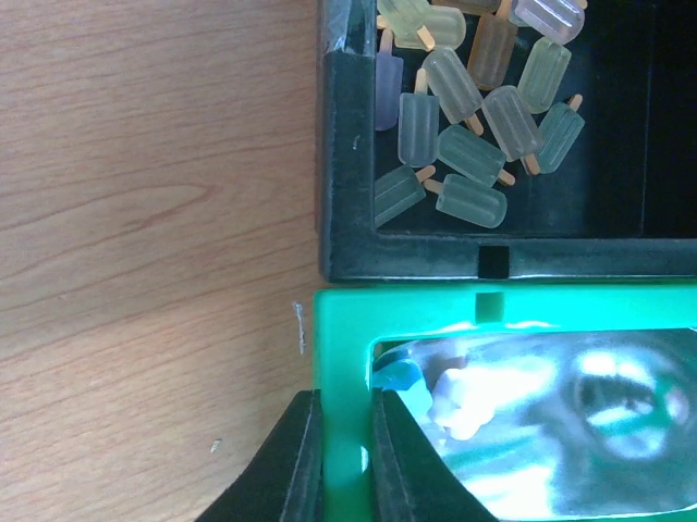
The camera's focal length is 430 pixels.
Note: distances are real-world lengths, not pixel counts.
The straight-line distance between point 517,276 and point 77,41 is 15.0 centimeters.
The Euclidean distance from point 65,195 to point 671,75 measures 23.4 centimeters.
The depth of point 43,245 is 13.8 centimeters.
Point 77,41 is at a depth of 13.6 centimeters.
